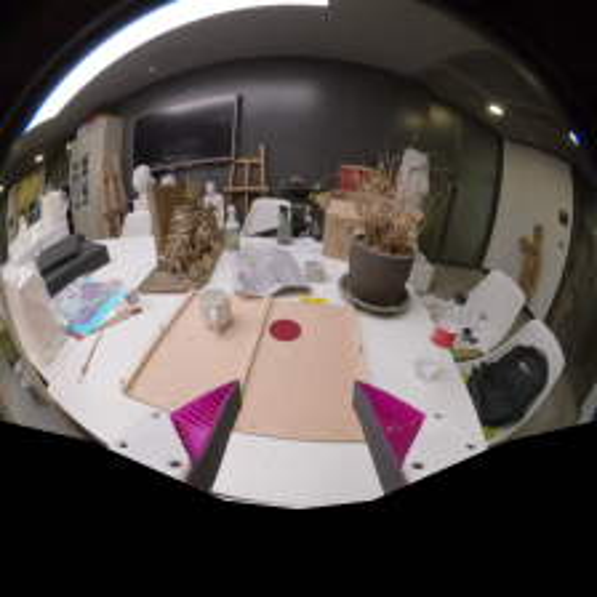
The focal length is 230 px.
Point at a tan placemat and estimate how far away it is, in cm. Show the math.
Location: (302, 374)
Opposite edges: (254, 365), (357, 378)
Size in the image = √((357 - 254)² + (378 - 365)²) = 104 px
Actual size ≈ 24.3 cm
Distance = focal length · actual size / size in the image = 230 · 24.3 / 104 = 53.7 cm
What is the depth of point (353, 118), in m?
1.97
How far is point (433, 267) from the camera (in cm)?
214.6
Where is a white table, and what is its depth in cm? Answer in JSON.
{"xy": [294, 475], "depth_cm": 31.3}
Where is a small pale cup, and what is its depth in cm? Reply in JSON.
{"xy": [217, 310], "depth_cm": 57.3}
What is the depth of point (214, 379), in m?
0.47
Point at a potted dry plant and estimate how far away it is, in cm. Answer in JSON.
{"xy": [382, 262], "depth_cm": 64.6}
